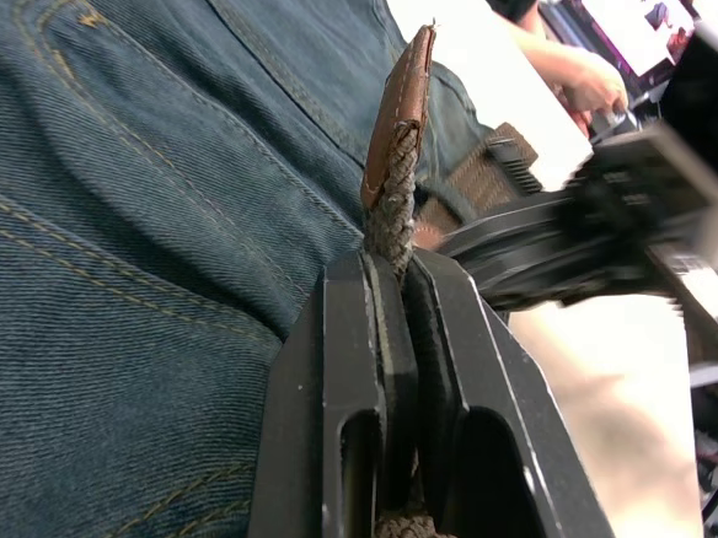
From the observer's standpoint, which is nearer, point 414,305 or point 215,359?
point 414,305

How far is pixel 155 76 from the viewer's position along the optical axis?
168mm

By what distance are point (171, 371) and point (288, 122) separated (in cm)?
11.9

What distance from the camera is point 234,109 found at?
18.9 centimetres

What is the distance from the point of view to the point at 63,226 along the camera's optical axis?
0.126 metres

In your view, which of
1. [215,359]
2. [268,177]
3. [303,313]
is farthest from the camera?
[268,177]

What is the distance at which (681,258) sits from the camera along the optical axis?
0.513 feet

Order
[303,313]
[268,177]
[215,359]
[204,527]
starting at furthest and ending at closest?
[268,177] → [215,359] → [204,527] → [303,313]

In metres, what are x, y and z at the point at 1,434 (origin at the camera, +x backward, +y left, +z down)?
(-0.099, 0.074, 0.035)

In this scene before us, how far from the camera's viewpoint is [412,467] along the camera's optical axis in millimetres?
67

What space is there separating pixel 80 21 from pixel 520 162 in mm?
247

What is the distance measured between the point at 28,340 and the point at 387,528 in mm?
93

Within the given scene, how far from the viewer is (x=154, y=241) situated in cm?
13.7

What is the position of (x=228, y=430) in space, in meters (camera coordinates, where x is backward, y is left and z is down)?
(-0.124, 0.034, 0.042)

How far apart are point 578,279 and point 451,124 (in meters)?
0.182

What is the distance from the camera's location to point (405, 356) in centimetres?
6.4

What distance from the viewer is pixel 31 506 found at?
0.095 meters

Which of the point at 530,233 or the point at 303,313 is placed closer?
the point at 303,313

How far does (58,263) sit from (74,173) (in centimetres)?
2.7

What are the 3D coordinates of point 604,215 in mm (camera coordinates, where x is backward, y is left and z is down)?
(-165, -83, -18)

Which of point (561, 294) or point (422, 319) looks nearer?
point (422, 319)

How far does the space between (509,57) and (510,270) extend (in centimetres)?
53.9

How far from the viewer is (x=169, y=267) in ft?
0.451
